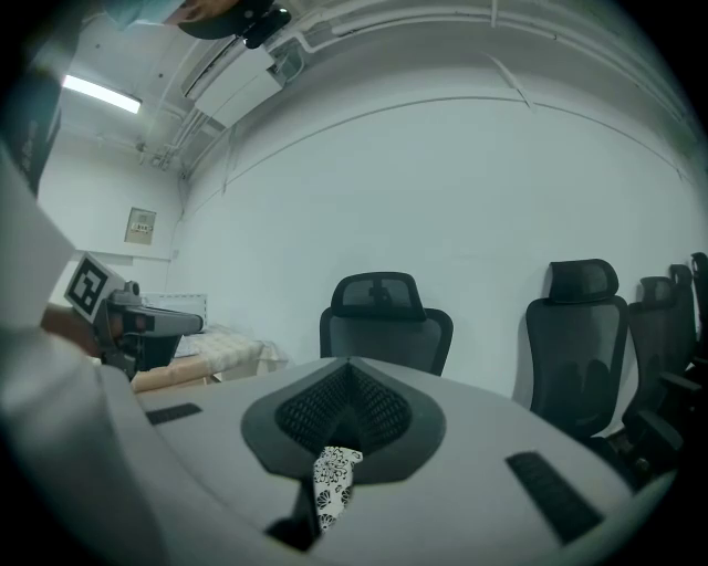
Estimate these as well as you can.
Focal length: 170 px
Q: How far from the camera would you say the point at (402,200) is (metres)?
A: 0.690 metres
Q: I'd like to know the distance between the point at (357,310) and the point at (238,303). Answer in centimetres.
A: 99.9 centimetres
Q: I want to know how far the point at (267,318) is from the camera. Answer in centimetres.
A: 96.4 centimetres
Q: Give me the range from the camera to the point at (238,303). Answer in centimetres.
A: 110.4 centimetres
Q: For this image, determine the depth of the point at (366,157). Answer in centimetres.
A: 76.7 centimetres
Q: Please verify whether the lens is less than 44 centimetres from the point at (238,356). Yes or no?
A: no
